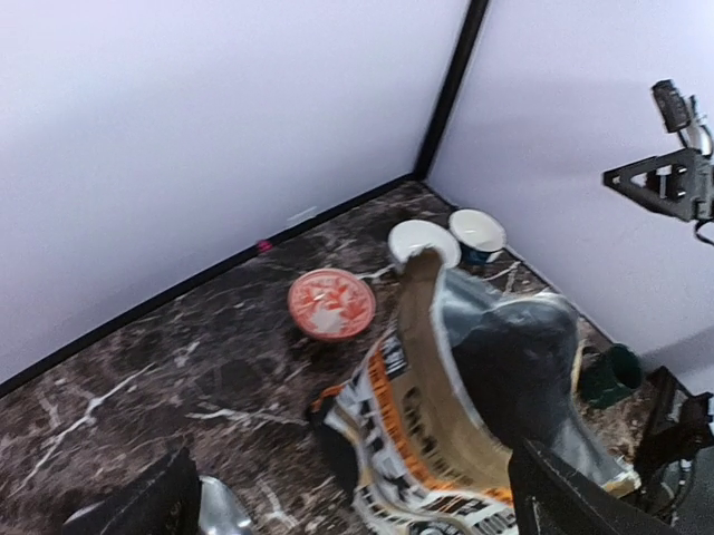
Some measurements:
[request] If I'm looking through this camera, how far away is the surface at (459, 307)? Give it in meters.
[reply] 0.214 m or so.
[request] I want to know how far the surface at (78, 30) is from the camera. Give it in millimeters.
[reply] The camera is 245 mm from the surface at (78, 30).
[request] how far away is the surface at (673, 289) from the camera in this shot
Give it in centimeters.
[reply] The camera is 54.9 cm from the surface at (673, 289).
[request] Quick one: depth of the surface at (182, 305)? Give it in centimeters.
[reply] 53.2 cm, roughly.
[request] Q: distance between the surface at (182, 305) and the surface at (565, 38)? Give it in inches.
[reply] About 30.9 in.
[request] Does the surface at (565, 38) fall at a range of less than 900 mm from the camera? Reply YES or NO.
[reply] YES
